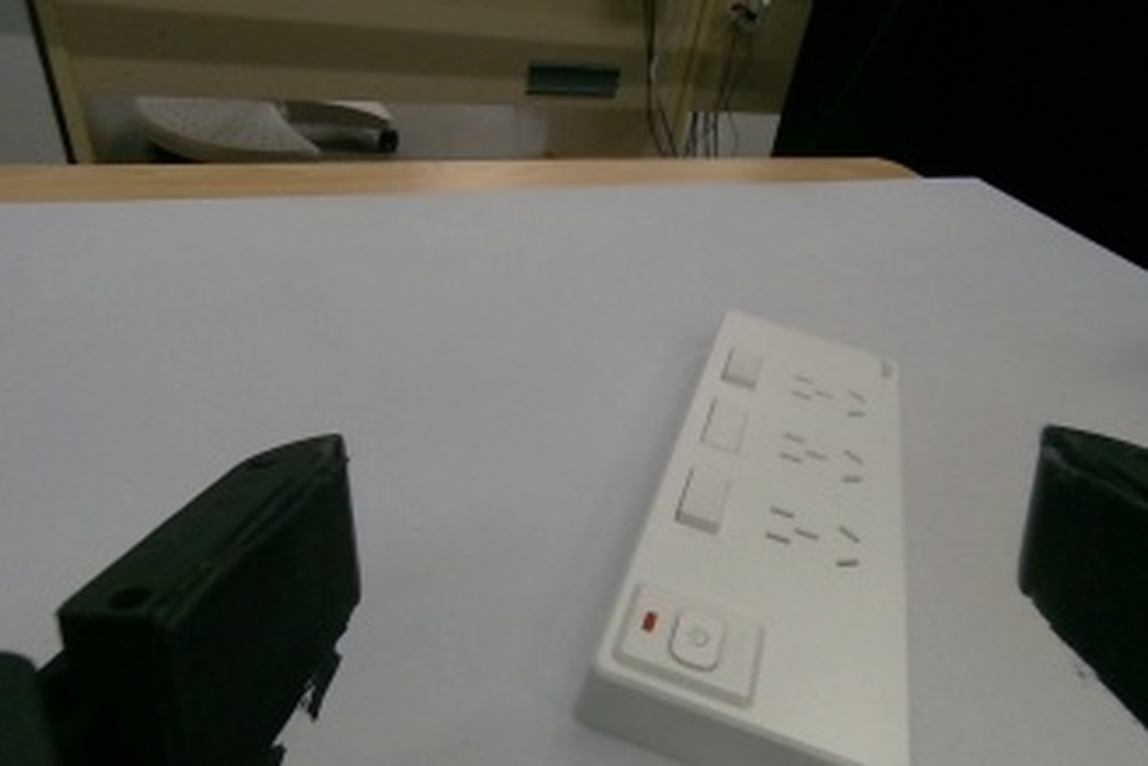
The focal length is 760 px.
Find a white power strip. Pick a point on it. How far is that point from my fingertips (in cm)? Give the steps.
Where the fingertips would meet: pixel (674, 470), depth: about 11.4 cm
White power strip: pixel (750, 659), depth: about 20.6 cm
Ahead = object depth - fingertip depth = 20.6 - 11.4 = 9.2 cm
Right of the fingertips: about 2.9 cm
Down from the fingertips: about 5.7 cm
Distance = sqrt(ahead^2 + right^2 + down^2) = sqrt(9.2^2 + 2.9^2 + 5.7^2) = 11.2 cm
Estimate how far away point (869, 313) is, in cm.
44.6
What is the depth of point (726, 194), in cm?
55.4
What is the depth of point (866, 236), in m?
0.541
